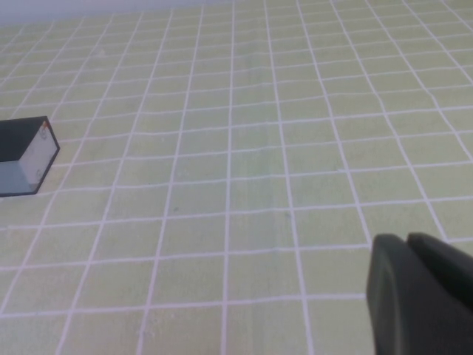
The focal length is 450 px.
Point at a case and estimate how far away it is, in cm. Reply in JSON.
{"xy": [26, 156], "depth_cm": 38.0}
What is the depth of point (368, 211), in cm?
32.9
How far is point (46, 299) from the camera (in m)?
0.297
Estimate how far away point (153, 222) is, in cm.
34.3
